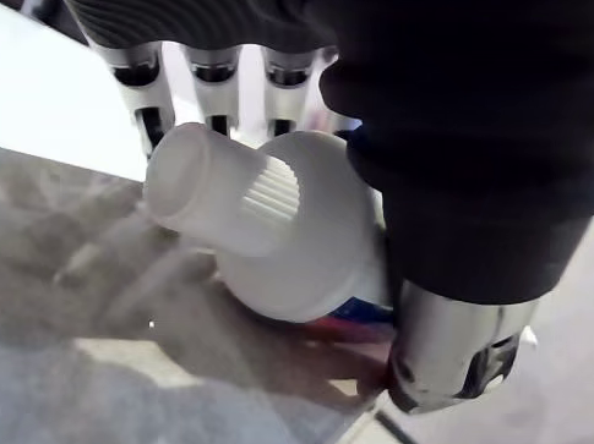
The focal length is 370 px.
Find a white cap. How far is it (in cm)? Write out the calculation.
Position in the image: (218, 191)
Edge pixels: (151, 161), (292, 223)
Span in pixels = sqrt((292 - 151)**2 + (223 - 161)**2) = 154 px
True span ~ 3.2 cm
Depth = focal length * true span / span in pixels = 370 * 3.2 / 154 = 7.7 cm
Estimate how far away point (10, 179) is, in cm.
13.0
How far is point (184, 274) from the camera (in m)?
0.103
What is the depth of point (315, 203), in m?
0.075
